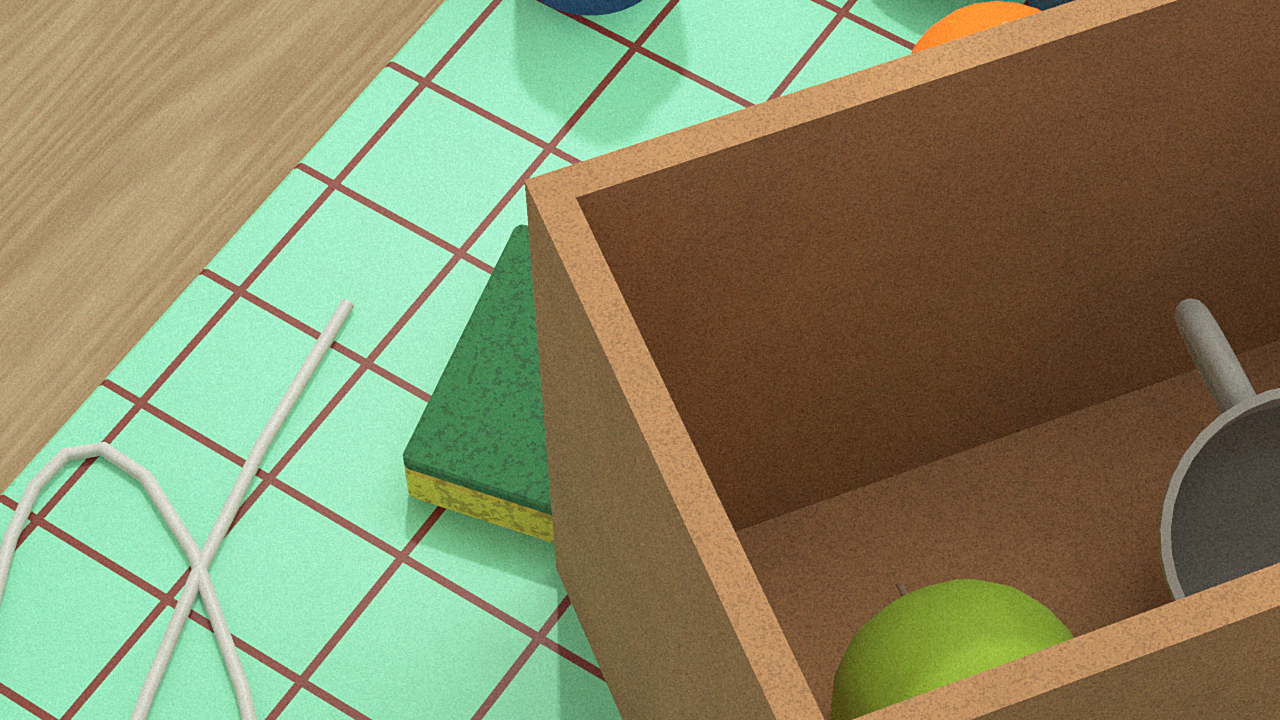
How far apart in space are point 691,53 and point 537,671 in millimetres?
266

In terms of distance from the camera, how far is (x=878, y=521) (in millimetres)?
1086

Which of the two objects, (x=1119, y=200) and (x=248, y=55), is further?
(x=248, y=55)

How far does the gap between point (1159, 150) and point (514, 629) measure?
266mm

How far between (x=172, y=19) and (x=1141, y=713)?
1360mm

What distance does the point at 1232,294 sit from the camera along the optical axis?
1.084m

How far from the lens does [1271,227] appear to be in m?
1.057

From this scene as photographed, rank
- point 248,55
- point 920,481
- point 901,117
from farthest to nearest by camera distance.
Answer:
point 248,55
point 920,481
point 901,117

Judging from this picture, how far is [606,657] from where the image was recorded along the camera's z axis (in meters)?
1.039

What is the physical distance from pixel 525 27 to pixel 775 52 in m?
0.095

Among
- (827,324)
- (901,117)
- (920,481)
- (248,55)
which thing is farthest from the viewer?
(248,55)

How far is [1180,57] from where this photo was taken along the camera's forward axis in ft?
3.130

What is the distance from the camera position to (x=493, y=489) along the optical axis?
1.070m

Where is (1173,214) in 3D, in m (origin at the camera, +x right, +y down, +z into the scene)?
(0.171, -0.047, 1.026)

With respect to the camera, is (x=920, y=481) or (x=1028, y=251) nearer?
(x=1028, y=251)

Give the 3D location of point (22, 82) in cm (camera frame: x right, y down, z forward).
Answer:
(-39.8, -17.9, 206.4)

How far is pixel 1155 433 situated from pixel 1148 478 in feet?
0.061

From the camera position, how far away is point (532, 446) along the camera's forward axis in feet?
3.538

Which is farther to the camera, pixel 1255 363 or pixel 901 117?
pixel 1255 363

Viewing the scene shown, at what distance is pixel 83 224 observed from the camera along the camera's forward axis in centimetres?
200.1

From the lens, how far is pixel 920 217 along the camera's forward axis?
97.0 cm

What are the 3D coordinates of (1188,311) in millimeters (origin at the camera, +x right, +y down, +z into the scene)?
(167, -15, 978)

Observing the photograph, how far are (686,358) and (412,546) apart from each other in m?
0.152
